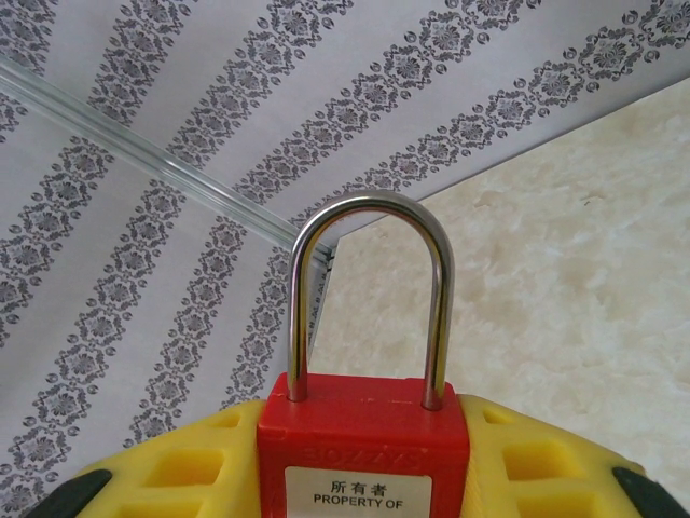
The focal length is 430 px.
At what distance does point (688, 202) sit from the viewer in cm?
39.8

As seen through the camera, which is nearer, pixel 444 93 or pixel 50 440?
pixel 444 93

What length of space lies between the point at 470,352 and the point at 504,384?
63 millimetres

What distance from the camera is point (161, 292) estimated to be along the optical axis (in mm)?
729

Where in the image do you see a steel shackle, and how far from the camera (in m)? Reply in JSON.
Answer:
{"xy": [299, 313], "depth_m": 0.079}

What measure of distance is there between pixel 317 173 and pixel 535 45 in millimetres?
385

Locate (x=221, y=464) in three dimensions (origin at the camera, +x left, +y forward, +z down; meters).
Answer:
(0.020, 0.068, 0.032)

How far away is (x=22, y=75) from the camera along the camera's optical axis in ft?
2.137

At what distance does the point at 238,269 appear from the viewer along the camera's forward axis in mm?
835

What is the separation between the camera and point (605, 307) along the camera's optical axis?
0.415 meters

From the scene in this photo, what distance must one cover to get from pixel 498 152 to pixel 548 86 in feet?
0.392

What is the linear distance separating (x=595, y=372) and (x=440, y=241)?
40.1 centimetres

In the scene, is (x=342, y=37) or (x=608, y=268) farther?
(x=342, y=37)

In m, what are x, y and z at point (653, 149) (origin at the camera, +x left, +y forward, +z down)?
(-0.330, 0.448, -0.122)

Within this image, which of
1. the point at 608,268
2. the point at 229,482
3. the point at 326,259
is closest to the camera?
the point at 229,482

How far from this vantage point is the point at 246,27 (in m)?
0.522

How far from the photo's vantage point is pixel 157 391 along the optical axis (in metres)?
0.688

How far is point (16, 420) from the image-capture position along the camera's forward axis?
0.567 metres
